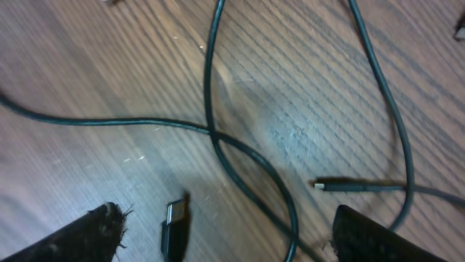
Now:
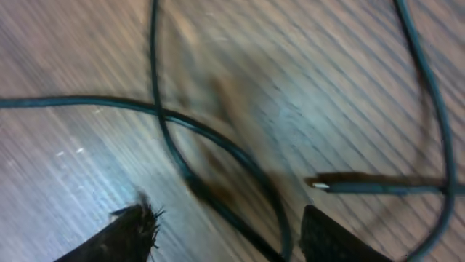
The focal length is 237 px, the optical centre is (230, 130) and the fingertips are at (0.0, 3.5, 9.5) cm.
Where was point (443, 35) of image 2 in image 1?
[403, 80]
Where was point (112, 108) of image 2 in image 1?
[167, 127]
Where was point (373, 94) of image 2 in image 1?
[356, 120]
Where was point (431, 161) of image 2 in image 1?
[399, 169]
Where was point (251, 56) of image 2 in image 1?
[269, 92]
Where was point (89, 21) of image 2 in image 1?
[153, 65]
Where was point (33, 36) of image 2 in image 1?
[115, 75]
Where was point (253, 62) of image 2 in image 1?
[270, 96]
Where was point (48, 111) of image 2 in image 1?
[120, 129]
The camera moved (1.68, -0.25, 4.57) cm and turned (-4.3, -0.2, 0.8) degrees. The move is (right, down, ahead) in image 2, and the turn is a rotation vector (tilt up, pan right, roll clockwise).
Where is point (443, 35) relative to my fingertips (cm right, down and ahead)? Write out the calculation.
Match in image 1: (403, 80)
Lens distortion: small
Without the rotation = (403, 80) rotated by (4.3, 0.2, -0.8) degrees = (407, 58)
Parallax in x = 407 - 443 = -36 px
Pixels from centre = 407 - 230 = 177 px
Depth = (focal length * move right - pixels from centre * move ahead) / parallax = (237 * 1.68 - 177 * 4.57) / (-36) = (398.16 - 808.89) / (-36) = -410.73 / (-36) = 11.4 cm
Right of the camera ≈ 10.4 cm
Down from the camera ≈ -4.6 cm
From the fingertips = (right, down, depth) - fingertips = (10.4, -4.6, 11.4) - (0.0, 3.5, 9.5) = (10.4, -8.1, 1.9) cm
Between the fingers? no
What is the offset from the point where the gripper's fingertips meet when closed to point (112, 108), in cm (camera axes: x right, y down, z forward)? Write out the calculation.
Match in image 1: (167, 127)
Lens distortion: small
Without the rotation = (167, 127) rotated by (4.3, 0.2, -0.8) degrees = (167, 110)
Parallax in x = 167 - 112 = 55 px
Pixels from centre = 167 - 230 = -63 px
Depth = (focal length * move right - pixels from centre * move ahead) / parallax = (237 * 1.68 - (-63) * 4.57) / 55 = (398.16 - (-287.91)) / 55 = 686.07 / 55 = 12.5 cm
Right of the camera = (x - centre x) * depth / focal length = (112 - 230) * 12.5 / 237 = -6.2 cm
Down from the camera = (y - centre y) * depth / focal length = (108 - 130) * 12.5 / 237 = -1.2 cm
From the fingertips = (right, down, depth) - fingertips = (-6.2, -1.2, 12.5) - (0.0, 3.5, 9.5) = (-6.2, -4.7, 3.0) cm
Between the fingers? no
